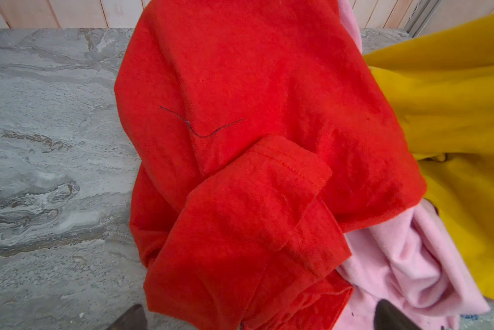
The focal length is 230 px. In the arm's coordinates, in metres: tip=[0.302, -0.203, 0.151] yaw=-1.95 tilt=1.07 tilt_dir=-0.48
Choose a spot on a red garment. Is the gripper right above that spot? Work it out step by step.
Red garment: pixel (258, 120)
Going straight down, the gripper lands at: (240, 327)
Offset right in the image ≈ 0.002 m
Offset up in the image ≈ 0.116 m
Image right, in the arm's axes = (cos(yaw), sin(yaw)) = (cos(-1.95), sin(-1.95)) = (-0.370, -0.929)
Image up, in the arm's axes = (-sin(yaw), cos(yaw)) = (0.929, -0.370)
Move = offset right × image right + offset up × image up = 0.002 × (-0.370, -0.929) + 0.116 × (0.929, -0.370) = (0.107, -0.045) m
New position = tip + move = (0.302, -0.203) + (0.107, -0.045) = (0.409, -0.248) m
Distance to move = √(0.107² + (-0.045)²) = 0.116 m
Lined up (within 0.02 m)? 0.116 ≥ 0.02, so no
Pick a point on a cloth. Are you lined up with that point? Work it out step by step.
Cloth: pixel (404, 266)
Going straight down, the gripper lands at: (240, 327)
Offset right in the image ≈ 0.098 m
Offset up in the image ≈ 0.028 m
Image right, in the arm's axes = (cos(yaw), sin(yaw)) = (cos(-1.95), sin(-1.95)) = (-0.370, -0.929)
Image up, in the arm's axes = (-sin(yaw), cos(yaw)) = (0.929, -0.370)
Move = offset right × image right + offset up × image up = 0.098 × (-0.370, -0.929) + 0.028 × (0.929, -0.370) = (-0.010, -0.101) m
New position = tip + move = (0.302, -0.203) + (-0.010, -0.101) = (0.292, -0.304) m
Distance to move = √((-0.010)² + (-0.101)²) = 0.101 m
Lined up (within 0.02 m)? 0.101 ≥ 0.02, so no
